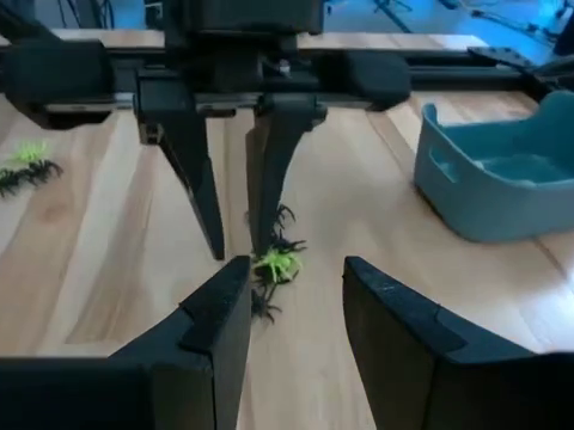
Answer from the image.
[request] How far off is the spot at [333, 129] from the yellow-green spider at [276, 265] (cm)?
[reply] 18 centimeters
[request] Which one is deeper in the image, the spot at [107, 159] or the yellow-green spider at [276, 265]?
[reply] the spot at [107, 159]
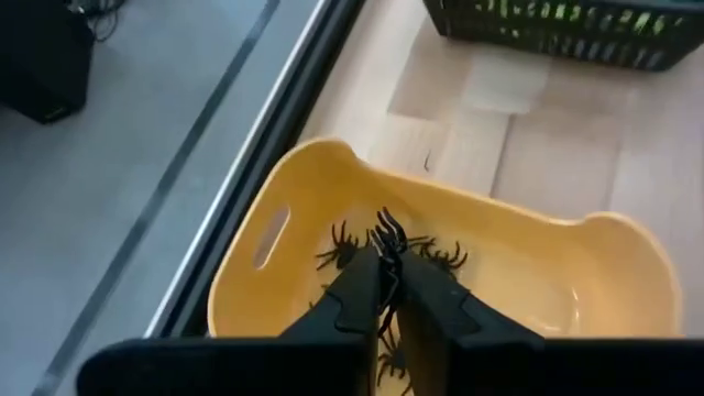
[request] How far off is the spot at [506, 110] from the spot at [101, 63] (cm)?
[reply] 234 centimeters
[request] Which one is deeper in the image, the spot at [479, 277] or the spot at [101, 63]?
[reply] the spot at [101, 63]
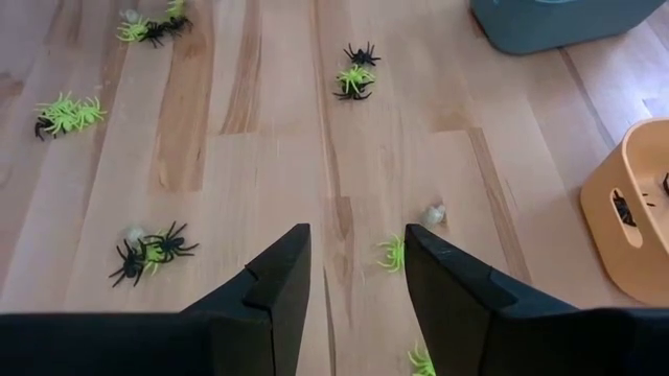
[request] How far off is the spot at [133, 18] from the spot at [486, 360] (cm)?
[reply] 41 centimeters
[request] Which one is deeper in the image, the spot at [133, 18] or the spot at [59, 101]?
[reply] the spot at [133, 18]
